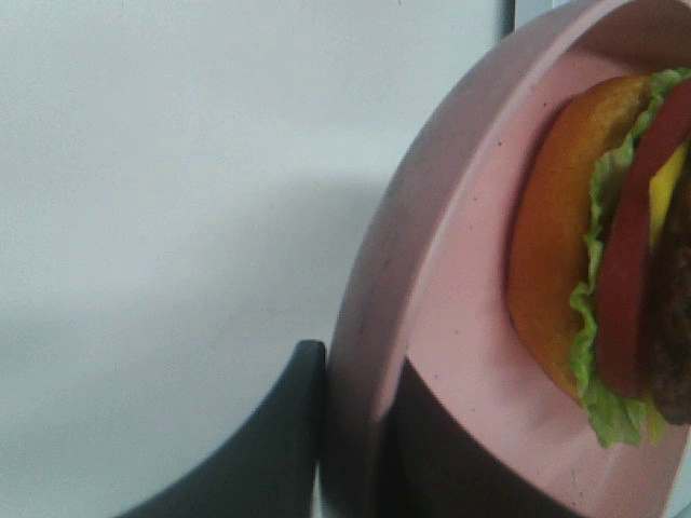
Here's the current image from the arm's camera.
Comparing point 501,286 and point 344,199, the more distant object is point 344,199.
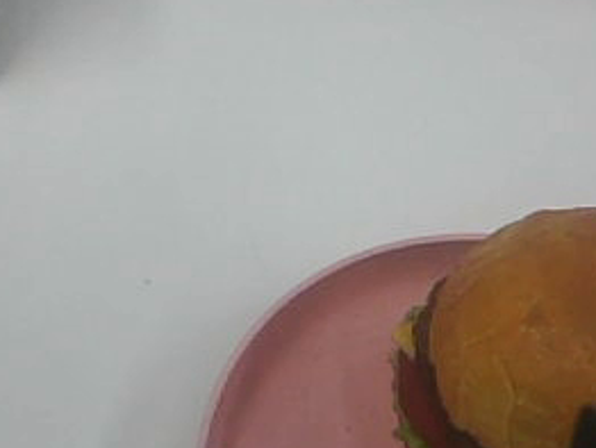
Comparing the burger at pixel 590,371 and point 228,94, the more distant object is point 228,94.
